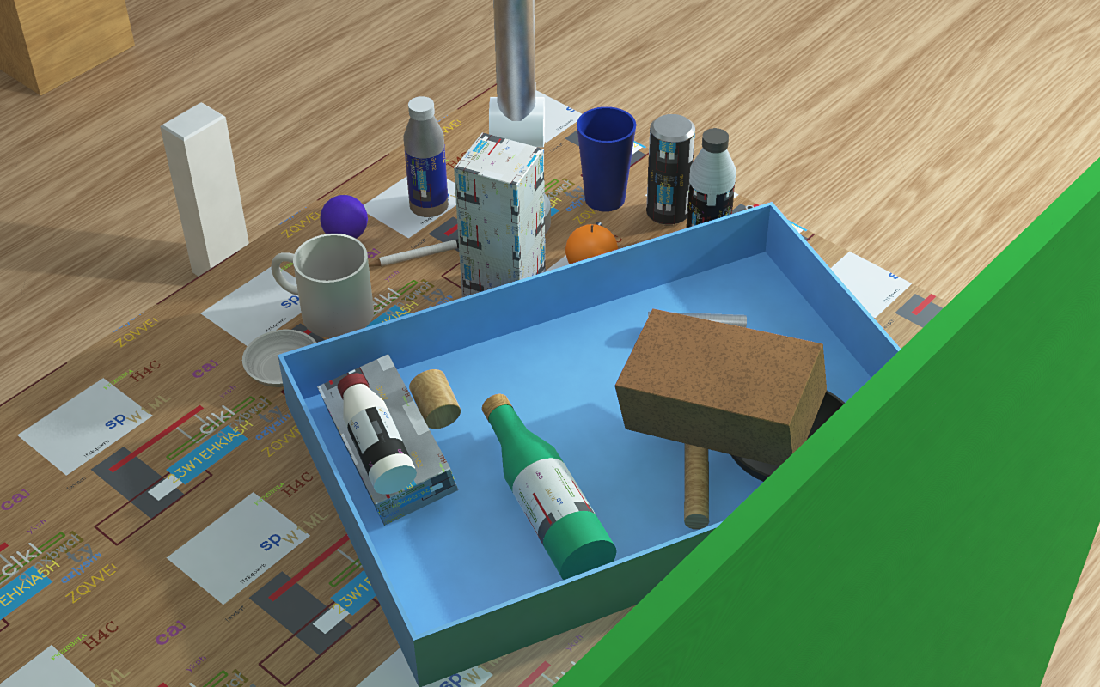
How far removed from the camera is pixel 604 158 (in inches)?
75.10

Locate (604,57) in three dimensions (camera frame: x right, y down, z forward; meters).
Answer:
(0.130, -0.685, 3.835)

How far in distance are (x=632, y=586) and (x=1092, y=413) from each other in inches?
19.12

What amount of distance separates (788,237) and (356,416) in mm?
564

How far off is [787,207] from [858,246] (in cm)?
18.7

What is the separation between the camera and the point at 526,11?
5.656 feet

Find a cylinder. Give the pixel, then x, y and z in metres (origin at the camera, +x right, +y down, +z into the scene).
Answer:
(435, 398), at (-0.119, 0.057, 1.659)

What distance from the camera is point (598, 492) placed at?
164.9 cm

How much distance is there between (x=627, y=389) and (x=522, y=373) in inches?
7.51

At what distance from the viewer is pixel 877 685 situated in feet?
4.67

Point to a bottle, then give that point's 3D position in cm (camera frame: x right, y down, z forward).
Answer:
[375, 436], at (-17.3, 9.2, 158.3)

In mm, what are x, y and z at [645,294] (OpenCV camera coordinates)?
(111, -56, 1862)

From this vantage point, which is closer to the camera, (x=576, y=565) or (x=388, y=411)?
(x=576, y=565)

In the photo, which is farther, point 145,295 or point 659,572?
point 145,295

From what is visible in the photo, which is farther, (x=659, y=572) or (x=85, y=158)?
(x=85, y=158)

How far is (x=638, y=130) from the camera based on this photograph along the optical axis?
142.70 inches

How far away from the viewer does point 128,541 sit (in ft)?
5.29

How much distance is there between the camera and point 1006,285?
3.769 feet

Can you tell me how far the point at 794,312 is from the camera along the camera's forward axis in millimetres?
1839
